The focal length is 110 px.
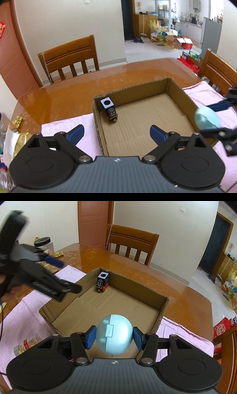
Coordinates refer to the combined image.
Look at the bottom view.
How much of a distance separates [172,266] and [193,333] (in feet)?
5.991

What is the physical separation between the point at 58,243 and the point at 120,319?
57.65 inches

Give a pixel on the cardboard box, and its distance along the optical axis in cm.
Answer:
(163, 307), 28.1 cm

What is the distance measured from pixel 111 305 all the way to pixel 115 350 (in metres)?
0.221

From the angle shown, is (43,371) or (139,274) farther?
(139,274)

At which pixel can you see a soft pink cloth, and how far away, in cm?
(27, 307), 30.8 cm

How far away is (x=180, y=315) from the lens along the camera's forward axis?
0.346m

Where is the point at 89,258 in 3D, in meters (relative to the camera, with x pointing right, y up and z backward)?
(-0.137, 0.232, -0.534)

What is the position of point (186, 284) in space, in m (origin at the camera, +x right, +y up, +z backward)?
(1.379, 0.363, -1.789)

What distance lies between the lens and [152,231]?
1.522m

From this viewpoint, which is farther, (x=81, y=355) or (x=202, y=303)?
(x=202, y=303)

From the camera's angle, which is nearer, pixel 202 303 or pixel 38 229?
pixel 202 303

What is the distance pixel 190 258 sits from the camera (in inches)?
56.75

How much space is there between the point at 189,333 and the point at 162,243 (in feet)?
5.900

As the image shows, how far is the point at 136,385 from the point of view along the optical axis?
3.8cm

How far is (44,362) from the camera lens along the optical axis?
0.047 metres

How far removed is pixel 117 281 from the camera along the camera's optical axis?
36.1cm

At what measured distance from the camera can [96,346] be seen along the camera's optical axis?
249mm

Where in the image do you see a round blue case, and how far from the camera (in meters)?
[113, 334], 0.123 meters

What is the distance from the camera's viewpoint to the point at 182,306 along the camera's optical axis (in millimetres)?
372
